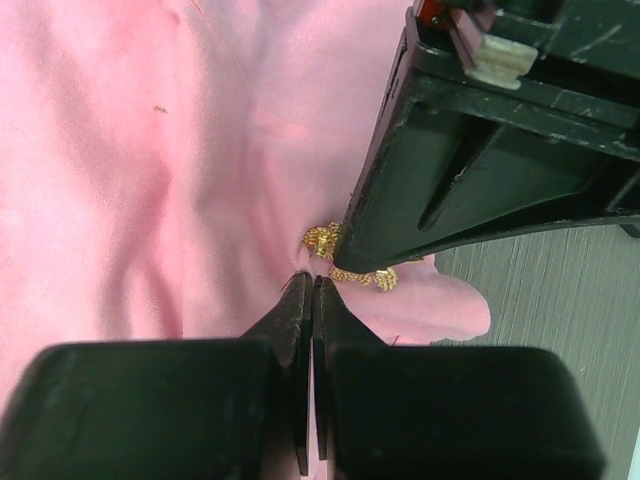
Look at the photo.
Operator: Find out if the surface at [381, 118] is farther than 0.2 meters from the camera
Robot: no
Operator: Find out if the surface at [133, 42] is farther than 0.059 meters from the camera
Robot: yes
Operator: Find out if the surface at [177, 168] is farther than 0.074 meters from the camera
Robot: yes
Operator: Find out if the surface at [235, 159] is farther than 0.1 meters from the camera
Robot: yes
Operator: Find out if the surface at [540, 370] is farther than 0.017 meters from the camera
Robot: yes
Operator: Find out if the surface at [98, 35] is farther than 0.3 meters from the camera
Robot: no
Operator: How far does the camera sit from the surface at [378, 418]?
Robot: approximately 0.031 meters
